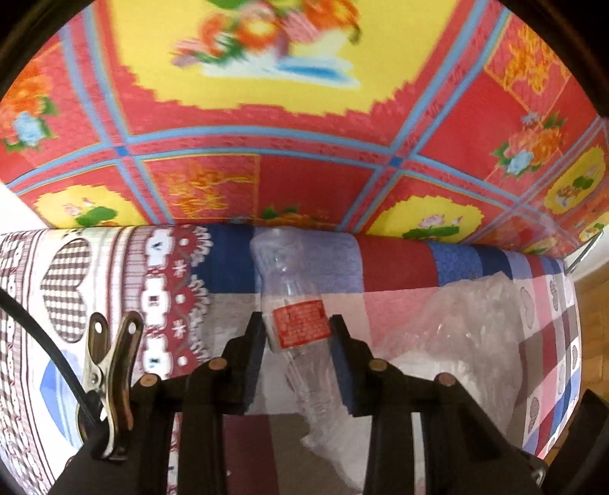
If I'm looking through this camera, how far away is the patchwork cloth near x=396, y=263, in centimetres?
17.3
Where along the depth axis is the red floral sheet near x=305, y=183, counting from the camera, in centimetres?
13.2
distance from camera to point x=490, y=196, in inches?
5.1
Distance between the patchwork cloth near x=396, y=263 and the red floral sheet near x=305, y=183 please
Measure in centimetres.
9.8
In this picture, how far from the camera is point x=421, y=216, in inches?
6.4
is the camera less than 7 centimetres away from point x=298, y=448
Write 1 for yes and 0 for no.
0
